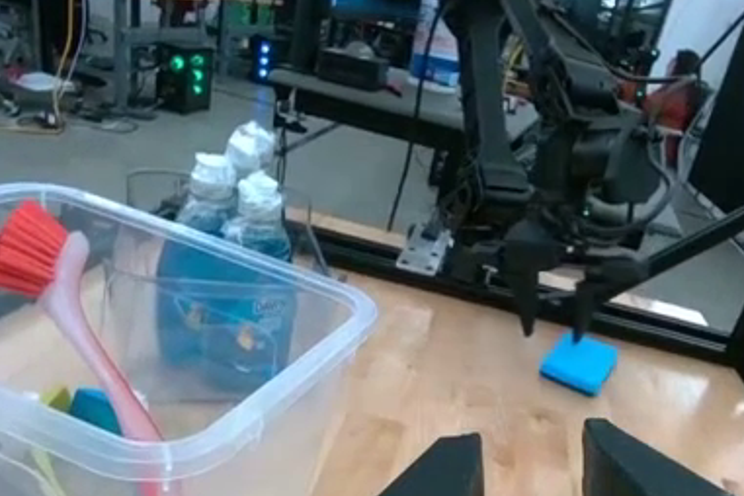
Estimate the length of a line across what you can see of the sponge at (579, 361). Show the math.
True size: about 6.5 cm
Edges: (551, 349), (608, 374)
Size in pixels = sqrt((608 - 551)^2 + (374 - 349)^2) = 62 px
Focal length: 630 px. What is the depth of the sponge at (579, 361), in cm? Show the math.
Distance = focal length * true size / size in pixels = 630 * 6.5 / 62 = 66.0 cm
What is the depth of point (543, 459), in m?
0.522
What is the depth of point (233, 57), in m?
5.225
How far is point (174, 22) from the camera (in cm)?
465.1
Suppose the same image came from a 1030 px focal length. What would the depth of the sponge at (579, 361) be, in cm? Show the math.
Distance = focal length * true size / size in pixels = 1030 * 6.5 / 62 = 108.0 cm
